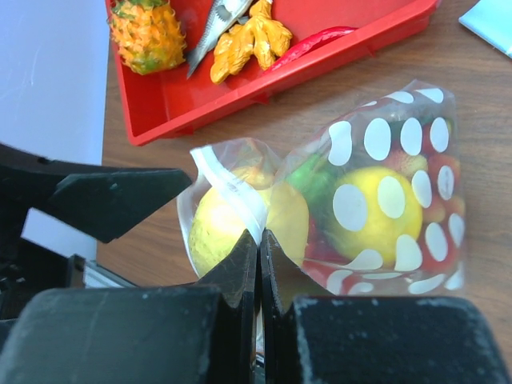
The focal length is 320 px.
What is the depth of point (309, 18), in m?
0.395
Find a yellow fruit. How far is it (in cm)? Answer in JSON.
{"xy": [146, 34], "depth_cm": 43.2}
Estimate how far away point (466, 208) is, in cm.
32.0
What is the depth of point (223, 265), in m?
0.098
